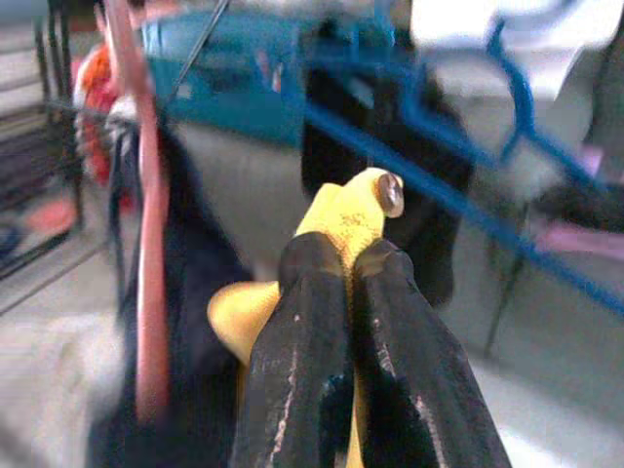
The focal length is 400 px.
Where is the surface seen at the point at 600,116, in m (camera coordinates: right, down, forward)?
(0.675, -0.282, 0.926)

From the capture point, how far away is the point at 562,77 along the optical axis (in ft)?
2.610

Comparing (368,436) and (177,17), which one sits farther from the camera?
(177,17)

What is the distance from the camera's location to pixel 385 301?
0.068 metres

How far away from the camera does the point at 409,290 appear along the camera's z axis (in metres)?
0.072

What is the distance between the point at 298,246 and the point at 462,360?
41mm

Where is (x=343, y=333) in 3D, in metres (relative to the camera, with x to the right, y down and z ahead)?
(0.005, 0.016, 0.064)

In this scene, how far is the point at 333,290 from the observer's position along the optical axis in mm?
71

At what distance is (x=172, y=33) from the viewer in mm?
824

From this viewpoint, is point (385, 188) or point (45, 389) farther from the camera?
point (45, 389)

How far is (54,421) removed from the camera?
0.828 metres

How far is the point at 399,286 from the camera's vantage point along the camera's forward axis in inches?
2.84

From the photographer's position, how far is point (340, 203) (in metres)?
0.100

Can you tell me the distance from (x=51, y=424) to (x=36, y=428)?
1.06 inches

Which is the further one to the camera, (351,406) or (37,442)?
(37,442)

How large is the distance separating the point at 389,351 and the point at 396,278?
17 mm

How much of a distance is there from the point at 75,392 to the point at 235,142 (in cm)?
65.7

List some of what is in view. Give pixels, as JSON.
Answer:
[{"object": "pink hanger", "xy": [147, 245]}]
